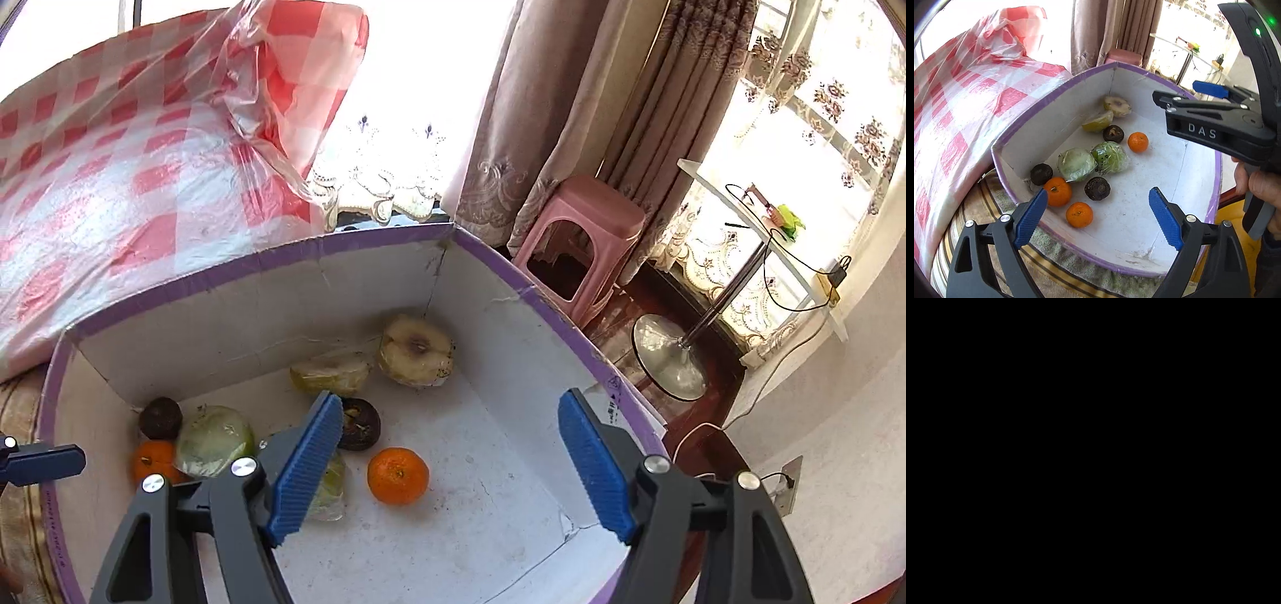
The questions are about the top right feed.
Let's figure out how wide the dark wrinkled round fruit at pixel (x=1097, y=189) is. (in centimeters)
Approximately 3.7 cm.
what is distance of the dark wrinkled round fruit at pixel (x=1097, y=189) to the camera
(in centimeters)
The camera is 20.5 cm from the dark wrinkled round fruit at pixel (x=1097, y=189).
